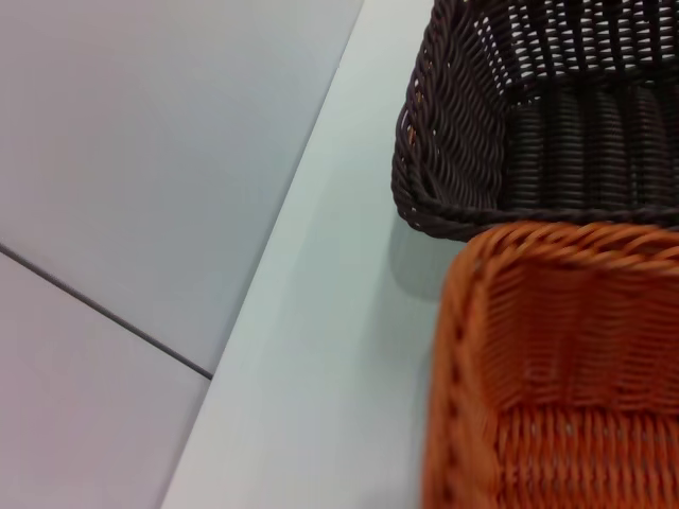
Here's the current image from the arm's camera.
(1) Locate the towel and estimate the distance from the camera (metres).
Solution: Not in view.
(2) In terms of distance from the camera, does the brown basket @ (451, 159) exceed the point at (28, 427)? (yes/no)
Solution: Yes.
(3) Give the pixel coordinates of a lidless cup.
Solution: No lidless cup in this image.
